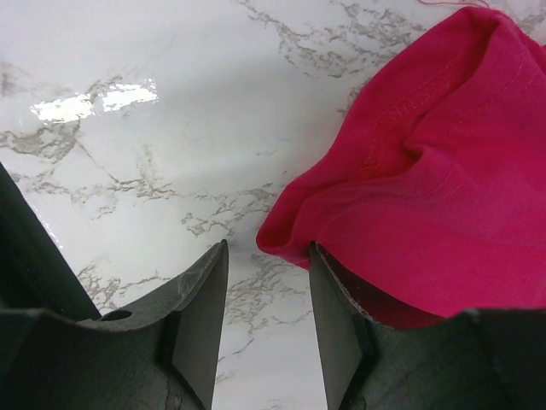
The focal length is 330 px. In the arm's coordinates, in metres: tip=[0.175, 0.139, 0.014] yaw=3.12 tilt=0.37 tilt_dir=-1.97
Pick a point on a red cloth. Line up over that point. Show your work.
Red cloth: at (425, 198)
Spot straight below the gripper: (266, 251)
Error right in the picture ≈ 0.062 m
Error up in the picture ≈ 0.027 m
Picture right, in the arm's axes = (cos(yaw), sin(yaw)) = (cos(3.12), sin(3.12)) = (-1.000, 0.022)
Picture up, in the arm's axes = (-sin(yaw), cos(yaw)) = (-0.022, -1.000)
Move = error right × picture right + error up × picture up = 0.062 × (-1.000, 0.022) + 0.027 × (-0.022, -1.000) = (-0.063, -0.026) m
New position = tip + move = (0.175, 0.139) + (-0.063, -0.026) = (0.112, 0.113) m
Length of the move = √((-0.063)² + (-0.026)²) = 0.068 m
Lined up to begin with (within 0.02 m)? 0.068 ≥ 0.02, so no
